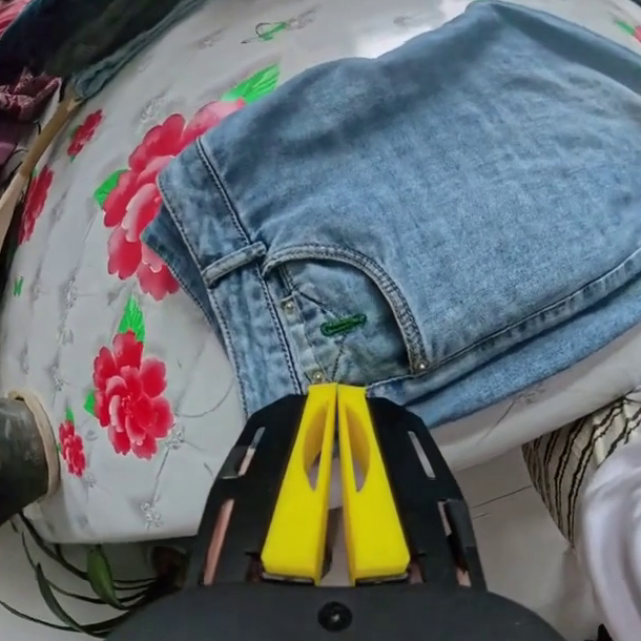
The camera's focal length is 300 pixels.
[request] Is the surface at <90, 269> nearer the camera than the surface at <398, 395> is?
[reply] no
[request] How far into the scene is the surface at <209, 180>, counting from the camera? In mm, please. Roughly is fine.
[reply] 196 millimeters
[request] How far is the surface at <257, 293> from where the picture was taken? In mm, please. Roughly is fine.
[reply] 198 millimeters
